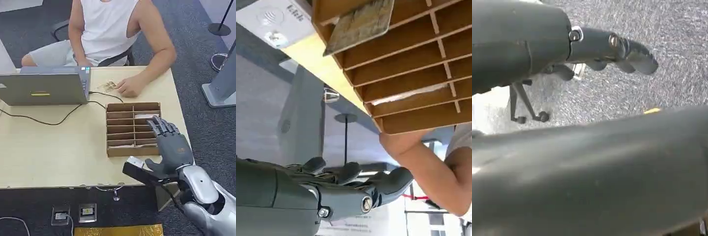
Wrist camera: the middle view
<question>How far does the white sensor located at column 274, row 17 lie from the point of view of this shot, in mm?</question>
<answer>252 mm, roughly.</answer>
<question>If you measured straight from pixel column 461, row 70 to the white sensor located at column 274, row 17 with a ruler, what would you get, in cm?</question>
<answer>Just about 20.8 cm.</answer>
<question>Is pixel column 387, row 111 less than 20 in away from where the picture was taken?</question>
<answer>Yes.</answer>
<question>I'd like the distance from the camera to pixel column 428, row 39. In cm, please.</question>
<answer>Estimated at 20.4 cm.</answer>
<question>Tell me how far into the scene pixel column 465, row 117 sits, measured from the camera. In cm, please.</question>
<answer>Its depth is about 25.8 cm.</answer>
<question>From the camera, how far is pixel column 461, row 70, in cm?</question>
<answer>Roughly 22.9 cm.</answer>
